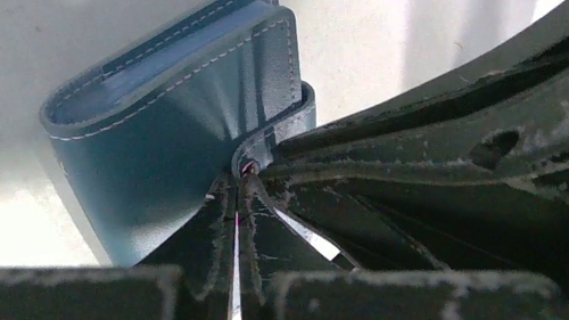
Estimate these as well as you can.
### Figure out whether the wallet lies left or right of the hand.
left

